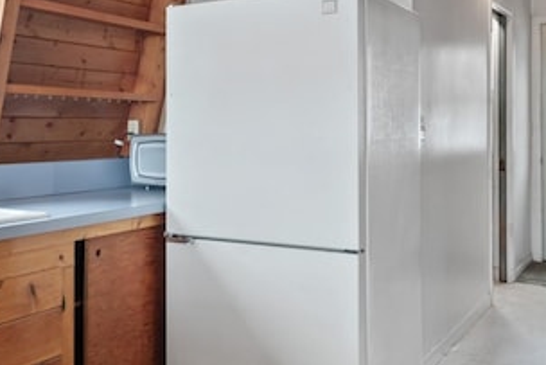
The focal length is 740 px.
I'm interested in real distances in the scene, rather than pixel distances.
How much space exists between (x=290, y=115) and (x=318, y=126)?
0.12 meters

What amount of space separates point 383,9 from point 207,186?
95cm

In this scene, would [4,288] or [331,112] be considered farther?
[331,112]

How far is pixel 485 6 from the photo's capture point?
490cm

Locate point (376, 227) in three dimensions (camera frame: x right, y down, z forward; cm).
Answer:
(37, 16, 282)

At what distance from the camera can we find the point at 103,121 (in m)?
3.73

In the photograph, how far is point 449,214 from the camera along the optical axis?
411 centimetres

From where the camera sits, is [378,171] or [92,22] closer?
[378,171]

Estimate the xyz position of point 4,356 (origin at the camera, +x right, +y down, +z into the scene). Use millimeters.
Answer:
(-857, 560, 2303)

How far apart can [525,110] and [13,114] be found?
447 cm

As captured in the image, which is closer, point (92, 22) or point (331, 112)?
point (331, 112)

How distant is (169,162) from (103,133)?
0.85m

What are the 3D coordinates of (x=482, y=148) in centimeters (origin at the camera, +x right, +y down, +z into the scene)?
(127, -22, 484)

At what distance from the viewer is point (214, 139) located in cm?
295

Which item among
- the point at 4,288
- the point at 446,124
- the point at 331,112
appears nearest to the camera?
the point at 4,288

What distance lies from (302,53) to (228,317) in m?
1.06

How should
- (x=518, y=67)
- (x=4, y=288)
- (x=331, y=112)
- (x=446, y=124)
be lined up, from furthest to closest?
(x=518, y=67) → (x=446, y=124) → (x=331, y=112) → (x=4, y=288)

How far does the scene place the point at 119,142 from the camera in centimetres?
383

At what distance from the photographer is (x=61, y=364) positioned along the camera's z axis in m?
2.56

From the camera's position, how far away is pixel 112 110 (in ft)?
12.3

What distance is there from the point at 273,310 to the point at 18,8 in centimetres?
156

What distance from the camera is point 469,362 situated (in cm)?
392

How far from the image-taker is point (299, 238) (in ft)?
9.17
